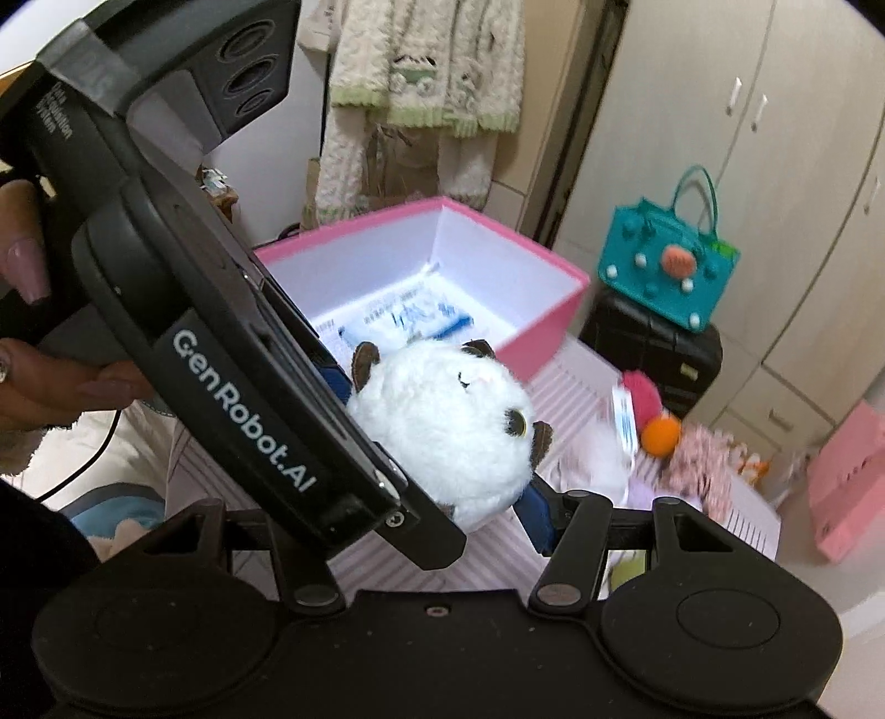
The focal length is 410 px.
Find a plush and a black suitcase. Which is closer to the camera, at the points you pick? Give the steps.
Plush: at (449, 413), depth ≈ 12.6 cm
Black suitcase: at (622, 331), depth ≈ 86.9 cm
Comparison: 12.6 < 86.9
Closer to the camera: plush
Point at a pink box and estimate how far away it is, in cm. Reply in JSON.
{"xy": [520, 293], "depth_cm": 43.5}
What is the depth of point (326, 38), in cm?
91.7
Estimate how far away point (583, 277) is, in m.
0.38
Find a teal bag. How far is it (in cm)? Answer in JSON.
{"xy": [659, 260], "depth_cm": 76.8}
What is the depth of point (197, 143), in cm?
10.5
